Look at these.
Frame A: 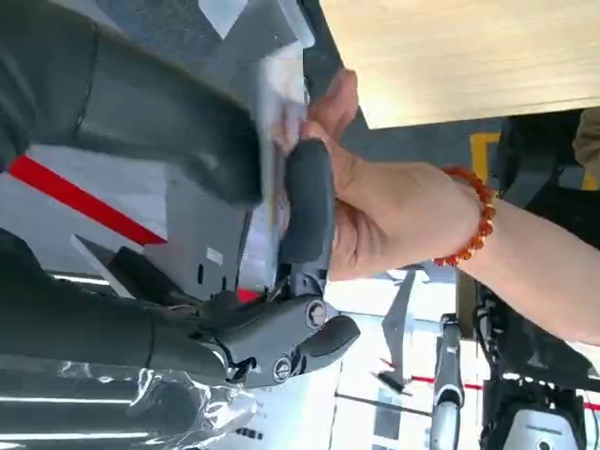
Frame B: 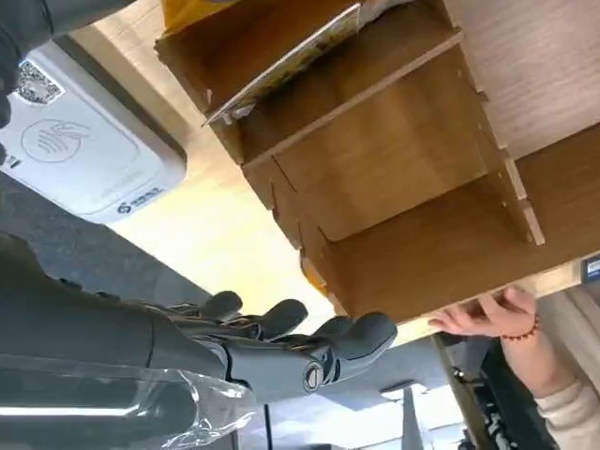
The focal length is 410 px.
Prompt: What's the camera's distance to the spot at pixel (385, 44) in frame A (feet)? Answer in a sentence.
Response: I'd say 1.5 feet.

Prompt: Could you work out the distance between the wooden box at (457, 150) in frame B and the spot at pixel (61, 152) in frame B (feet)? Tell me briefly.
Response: Roughly 0.7 feet in a straight line.

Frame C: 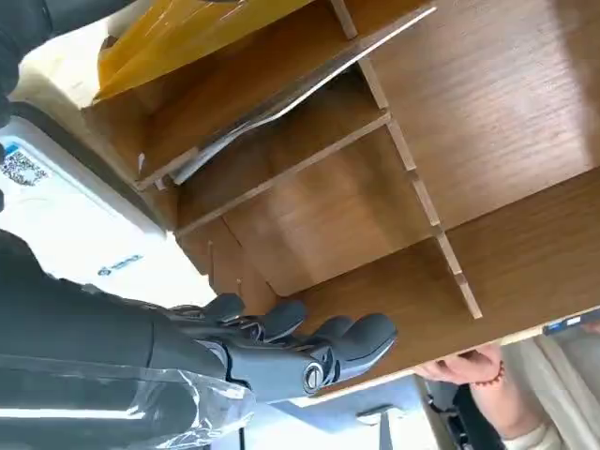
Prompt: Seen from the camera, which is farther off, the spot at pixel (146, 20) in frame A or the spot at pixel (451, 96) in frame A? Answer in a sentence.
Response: I'd go with the spot at pixel (146, 20) in frame A.

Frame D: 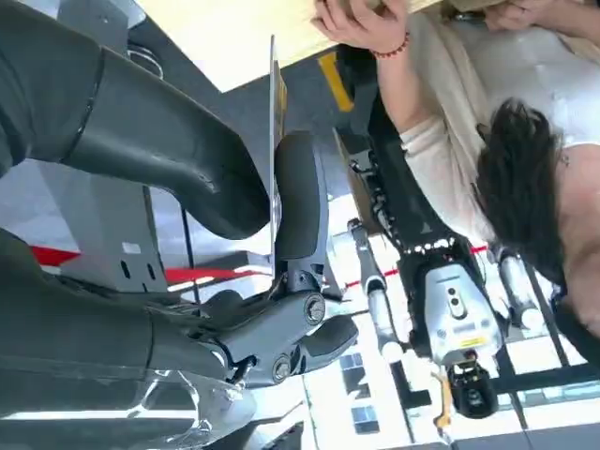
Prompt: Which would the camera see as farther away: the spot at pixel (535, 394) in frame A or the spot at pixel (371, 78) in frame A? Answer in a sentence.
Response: The spot at pixel (535, 394) in frame A is farther.

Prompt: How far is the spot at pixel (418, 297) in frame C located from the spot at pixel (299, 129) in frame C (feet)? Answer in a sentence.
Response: That's roughly 0.4 feet.

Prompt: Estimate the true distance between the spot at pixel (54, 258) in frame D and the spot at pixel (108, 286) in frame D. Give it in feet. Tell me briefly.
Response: Looks like 0.7 feet.

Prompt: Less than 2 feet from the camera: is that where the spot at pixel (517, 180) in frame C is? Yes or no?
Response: Yes

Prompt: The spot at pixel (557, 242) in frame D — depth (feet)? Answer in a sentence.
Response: The spot at pixel (557, 242) in frame D sits about 2.2 feet away.

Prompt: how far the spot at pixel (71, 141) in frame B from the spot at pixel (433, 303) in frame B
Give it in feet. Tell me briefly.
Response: About 0.7 feet.

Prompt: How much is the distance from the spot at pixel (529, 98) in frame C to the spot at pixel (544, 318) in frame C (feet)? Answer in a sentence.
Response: The distance is about 0.3 feet.

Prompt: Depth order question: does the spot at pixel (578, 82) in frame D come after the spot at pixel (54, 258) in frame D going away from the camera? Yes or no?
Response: No

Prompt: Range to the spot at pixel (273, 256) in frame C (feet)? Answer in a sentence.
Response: I'd say 0.8 feet.

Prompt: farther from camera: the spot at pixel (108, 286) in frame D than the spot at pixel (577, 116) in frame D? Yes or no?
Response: Yes

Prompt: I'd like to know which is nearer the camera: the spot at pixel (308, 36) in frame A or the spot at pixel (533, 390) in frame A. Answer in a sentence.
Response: The spot at pixel (308, 36) in frame A is in front.

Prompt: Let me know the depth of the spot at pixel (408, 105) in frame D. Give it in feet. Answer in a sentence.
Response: It's 2.5 feet away.

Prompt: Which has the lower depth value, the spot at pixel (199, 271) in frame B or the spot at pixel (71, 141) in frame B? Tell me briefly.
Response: Should be the spot at pixel (71, 141) in frame B.

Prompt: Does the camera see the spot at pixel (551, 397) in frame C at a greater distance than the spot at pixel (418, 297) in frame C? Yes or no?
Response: Yes

